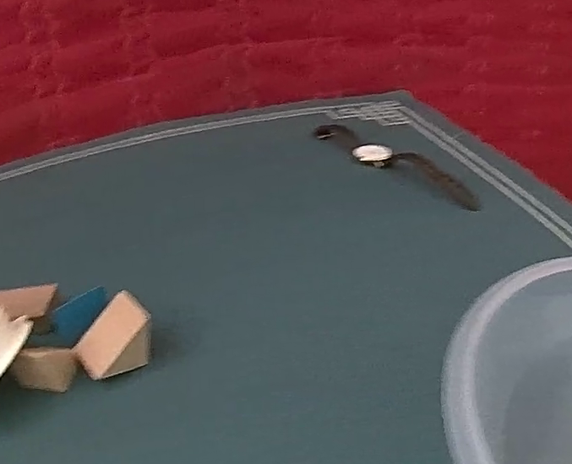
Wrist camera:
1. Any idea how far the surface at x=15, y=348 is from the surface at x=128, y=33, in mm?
371
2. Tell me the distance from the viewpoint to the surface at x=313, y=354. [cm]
24.6
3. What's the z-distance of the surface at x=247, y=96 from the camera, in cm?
55.3
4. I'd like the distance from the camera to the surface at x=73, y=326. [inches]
10.1
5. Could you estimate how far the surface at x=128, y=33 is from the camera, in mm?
488
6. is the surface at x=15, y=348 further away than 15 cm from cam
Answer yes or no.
Yes.
